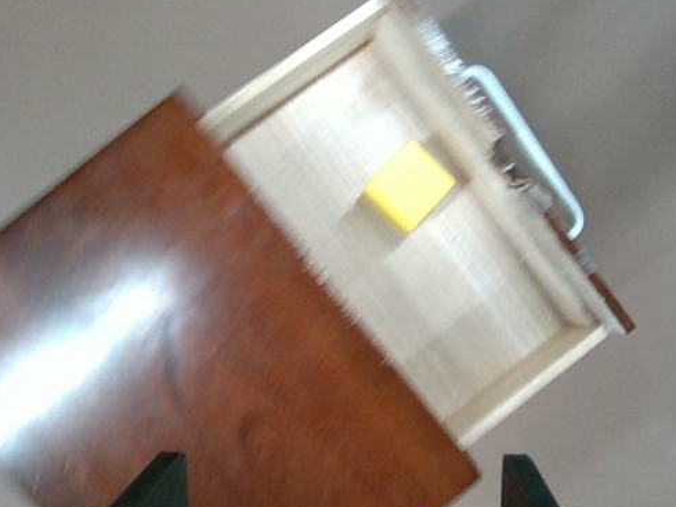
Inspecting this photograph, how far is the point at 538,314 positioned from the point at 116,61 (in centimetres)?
52.5

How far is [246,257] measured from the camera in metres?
0.368

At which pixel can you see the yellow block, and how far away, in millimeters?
(408, 187), 509 millimeters

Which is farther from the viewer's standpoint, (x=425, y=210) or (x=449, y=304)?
(x=449, y=304)

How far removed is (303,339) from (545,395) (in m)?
0.354

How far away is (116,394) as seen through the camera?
37.2 centimetres

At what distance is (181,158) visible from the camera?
0.366 meters

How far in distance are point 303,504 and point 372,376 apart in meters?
0.105

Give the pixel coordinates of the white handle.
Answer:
(539,158)

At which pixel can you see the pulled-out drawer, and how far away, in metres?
(485,315), 0.581 metres

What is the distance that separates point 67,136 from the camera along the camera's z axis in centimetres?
58.1

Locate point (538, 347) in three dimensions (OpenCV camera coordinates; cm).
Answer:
(22.4, 10.5, 57.8)

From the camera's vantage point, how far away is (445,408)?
23.01 inches

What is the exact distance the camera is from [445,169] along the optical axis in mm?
577

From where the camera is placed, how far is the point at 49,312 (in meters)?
0.371

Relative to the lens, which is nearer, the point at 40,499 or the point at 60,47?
the point at 40,499

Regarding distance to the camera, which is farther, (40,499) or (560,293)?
(560,293)

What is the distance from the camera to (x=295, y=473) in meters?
0.373

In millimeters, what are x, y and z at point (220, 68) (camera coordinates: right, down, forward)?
(-121, -193, 578)

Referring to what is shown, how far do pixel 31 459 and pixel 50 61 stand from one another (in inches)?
15.90
